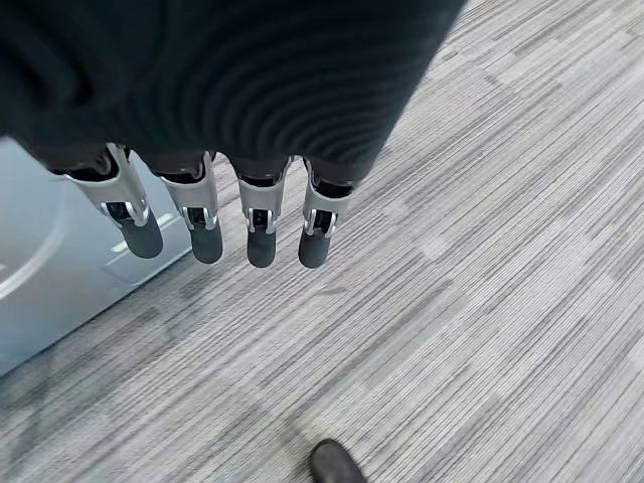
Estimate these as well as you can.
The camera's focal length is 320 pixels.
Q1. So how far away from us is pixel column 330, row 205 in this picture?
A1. 122 mm.

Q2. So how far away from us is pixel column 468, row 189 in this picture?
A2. 639 mm.

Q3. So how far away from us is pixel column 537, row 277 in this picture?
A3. 595 mm.

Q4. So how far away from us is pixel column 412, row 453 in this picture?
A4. 505 mm.

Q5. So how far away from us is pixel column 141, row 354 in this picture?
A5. 528 mm.

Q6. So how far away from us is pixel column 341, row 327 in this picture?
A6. 545 mm.

